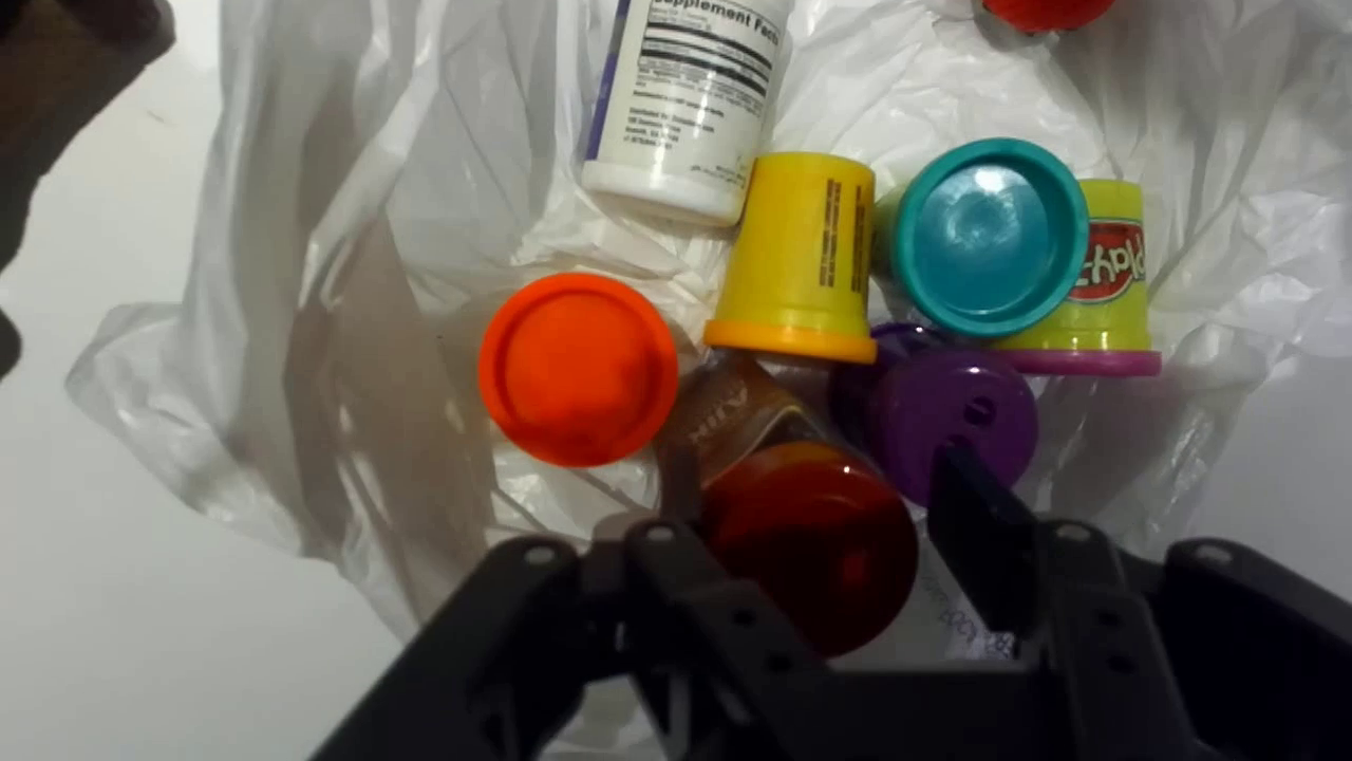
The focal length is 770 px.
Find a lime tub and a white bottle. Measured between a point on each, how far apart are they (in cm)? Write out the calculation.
Lime tub: at (1100, 320), depth ≈ 21.7 cm
White bottle: at (680, 173), depth ≈ 19.7 cm
Difference across the image ≈ 12.2 cm
Depth difference = 21.7 - 19.7 = 2.0 cm
Straight-line distance = sqrt(difference across the image^2 + depth difference^2) = sqrt(12.2^2 + 2.0^2) = 12.4 cm
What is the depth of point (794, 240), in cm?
21.1
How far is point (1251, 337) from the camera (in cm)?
21.9
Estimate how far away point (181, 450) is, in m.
0.14
